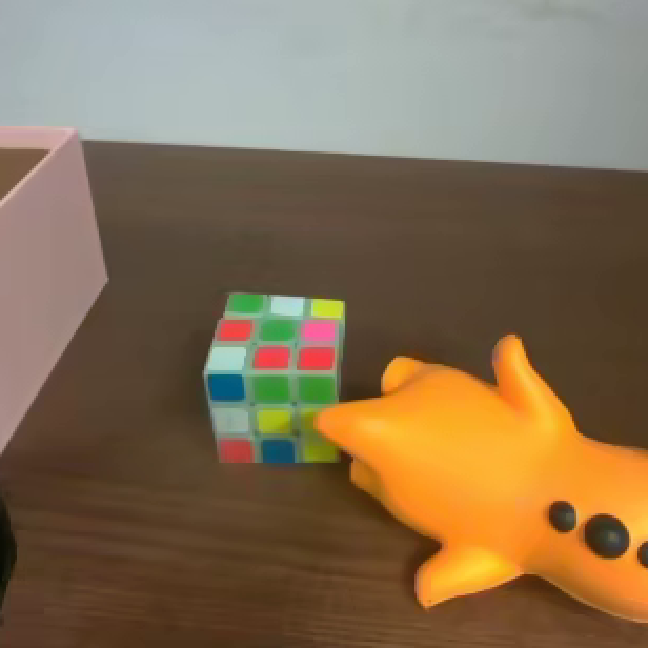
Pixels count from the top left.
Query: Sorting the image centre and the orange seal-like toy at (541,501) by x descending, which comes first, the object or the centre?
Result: the object
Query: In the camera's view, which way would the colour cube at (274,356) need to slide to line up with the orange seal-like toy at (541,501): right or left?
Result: right
